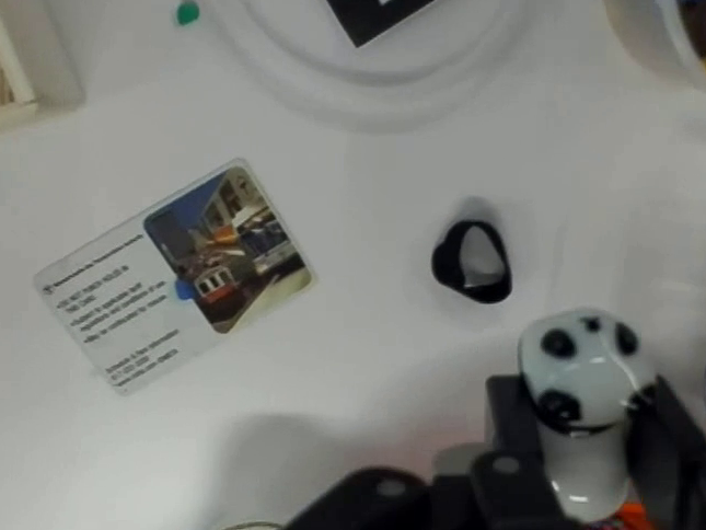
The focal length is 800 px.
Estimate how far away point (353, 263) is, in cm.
30.5
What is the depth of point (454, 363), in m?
0.325
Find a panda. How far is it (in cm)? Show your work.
Pixel: (585, 367)
Opposite edges: (563, 314), (610, 427)
Apparent size = sqrt((610 - 563)^2 + (427 - 314)^2) = 122 px
Physical size: about 2.6 cm
Depth = focal length * physical size / apparent size = 800 * 2.6 / 122 = 17.0 cm
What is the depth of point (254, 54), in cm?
27.7
